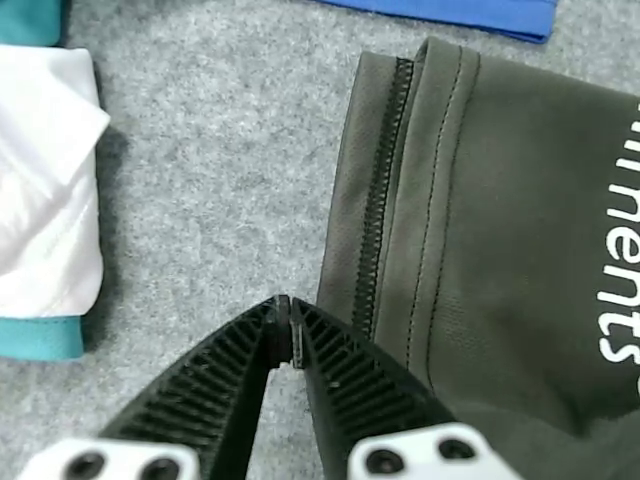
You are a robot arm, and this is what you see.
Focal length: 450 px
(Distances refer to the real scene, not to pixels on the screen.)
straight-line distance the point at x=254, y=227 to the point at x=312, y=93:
5.2cm
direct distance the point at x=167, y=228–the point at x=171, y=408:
8.4cm
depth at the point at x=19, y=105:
14.1cm
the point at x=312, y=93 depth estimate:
16.3cm
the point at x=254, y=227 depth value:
15.8cm
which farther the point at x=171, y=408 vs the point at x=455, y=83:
the point at x=455, y=83
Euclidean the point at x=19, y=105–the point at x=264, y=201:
8.1cm
